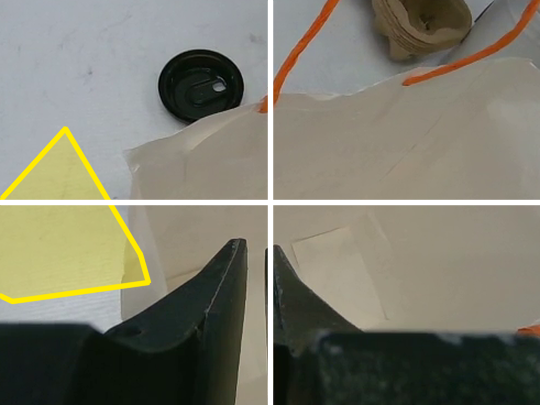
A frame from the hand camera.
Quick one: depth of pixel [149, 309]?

Approximately 8.8 cm.

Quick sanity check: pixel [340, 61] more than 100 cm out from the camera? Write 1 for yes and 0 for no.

0

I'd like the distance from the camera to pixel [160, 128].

The depth is 45.8 cm.

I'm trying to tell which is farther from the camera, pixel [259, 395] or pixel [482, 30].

Pixel [482, 30] is further away.

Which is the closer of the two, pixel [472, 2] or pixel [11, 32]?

Pixel [11, 32] is the nearer one.

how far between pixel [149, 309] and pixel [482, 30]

Somewhere around 51.7 cm.

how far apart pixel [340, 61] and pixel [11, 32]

roughly 37.4 cm

